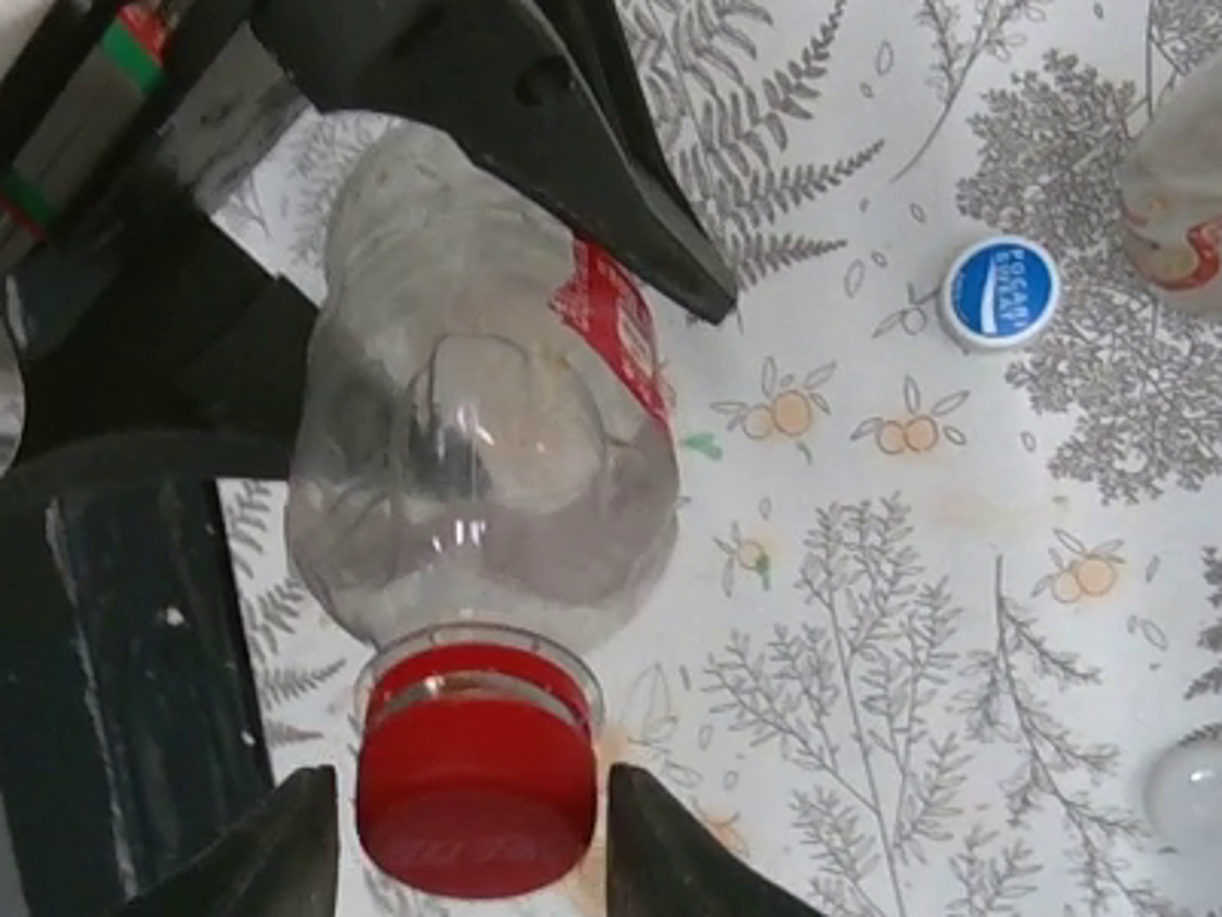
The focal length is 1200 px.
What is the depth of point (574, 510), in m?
0.172
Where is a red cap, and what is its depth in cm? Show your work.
Position in the image: (476, 778)
Endpoints: (476, 644), (476, 897)
Apparent size = 897 - 644 = 253 px
True size ≈ 3.1 cm
Depth = focal length * true size / apparent size = 1200 * 3.1 / 253 = 14.7 cm
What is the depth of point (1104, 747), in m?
0.331
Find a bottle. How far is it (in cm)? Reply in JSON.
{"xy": [486, 461], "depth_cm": 17.0}
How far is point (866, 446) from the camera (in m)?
0.344
